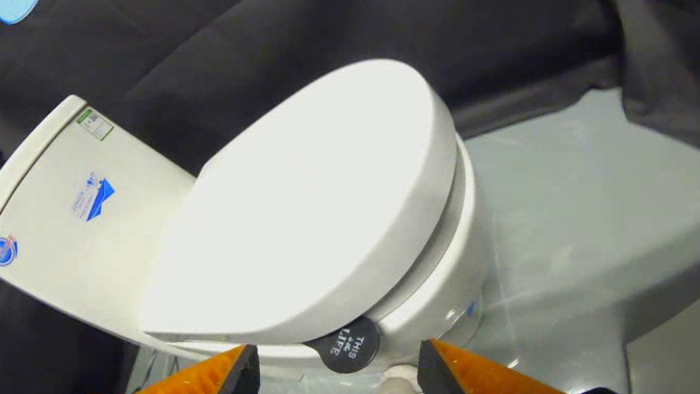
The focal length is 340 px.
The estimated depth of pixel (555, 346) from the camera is 0.438 m.
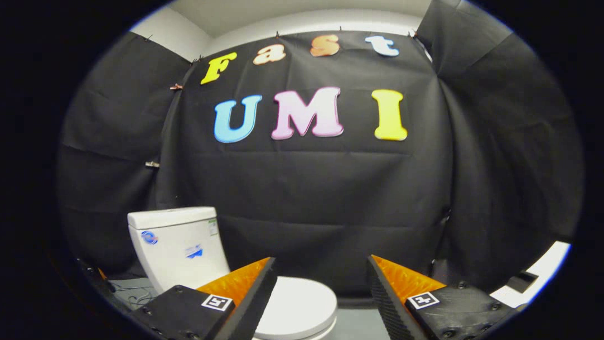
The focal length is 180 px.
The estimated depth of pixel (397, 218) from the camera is 0.723 m.
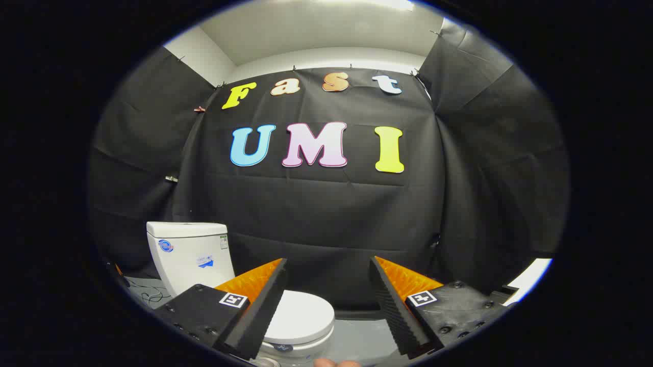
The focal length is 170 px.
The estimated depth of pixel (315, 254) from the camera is 0.804 m.
